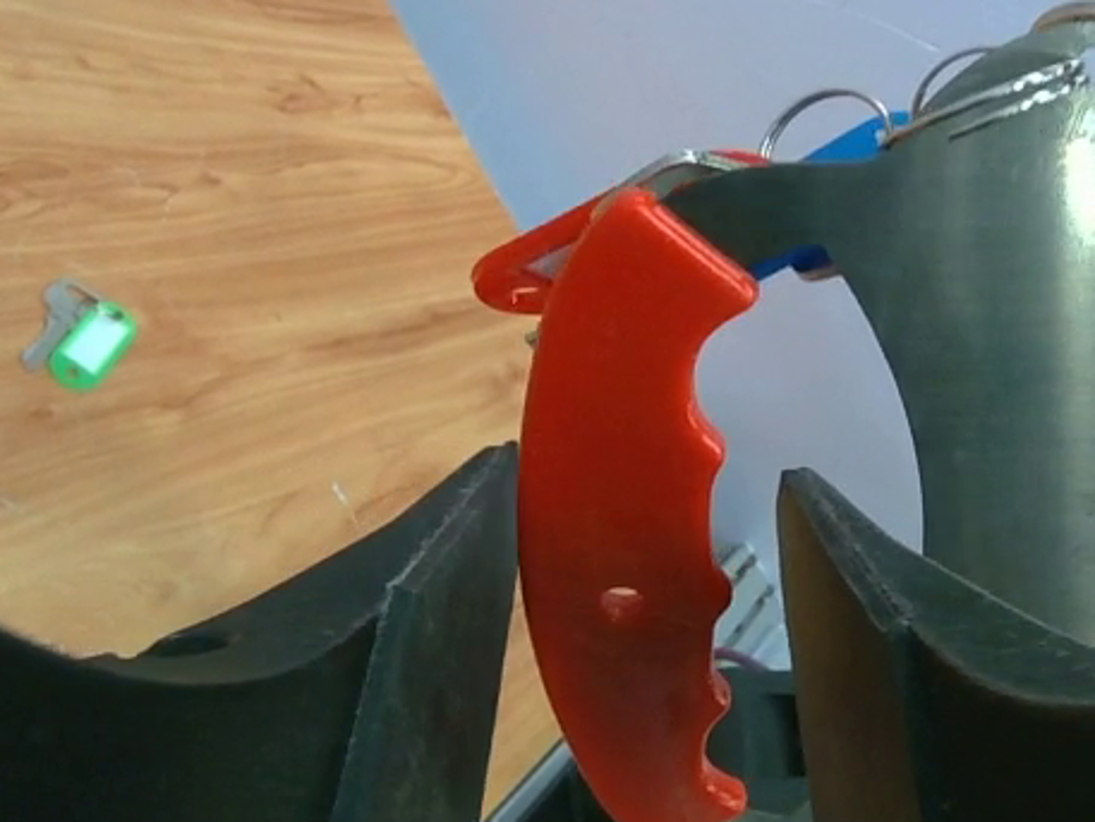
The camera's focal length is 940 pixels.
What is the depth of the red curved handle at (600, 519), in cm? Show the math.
Real span ≈ 2.3 cm
Edges: (522, 518), (708, 522)
Apparent span = √((708 - 522)² + (522 - 518)²) = 186 px
Depth = focal length · real span / apparent span = 940 · 2.3 / 186 = 11.6 cm
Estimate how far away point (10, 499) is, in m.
0.362
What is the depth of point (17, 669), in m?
0.038
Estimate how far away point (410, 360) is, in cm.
58.0
